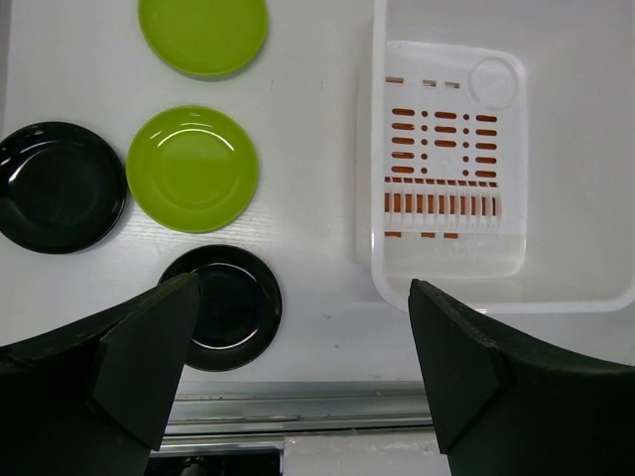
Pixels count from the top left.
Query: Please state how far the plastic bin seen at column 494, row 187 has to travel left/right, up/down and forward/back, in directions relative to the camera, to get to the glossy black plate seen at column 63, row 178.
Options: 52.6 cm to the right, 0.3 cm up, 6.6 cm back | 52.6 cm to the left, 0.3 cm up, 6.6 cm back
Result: 52.6 cm to the left, 0.3 cm up, 6.6 cm back
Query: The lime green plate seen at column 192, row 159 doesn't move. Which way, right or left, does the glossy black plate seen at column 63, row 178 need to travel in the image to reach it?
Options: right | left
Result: right
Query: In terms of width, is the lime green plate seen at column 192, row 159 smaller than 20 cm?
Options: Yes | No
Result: Yes
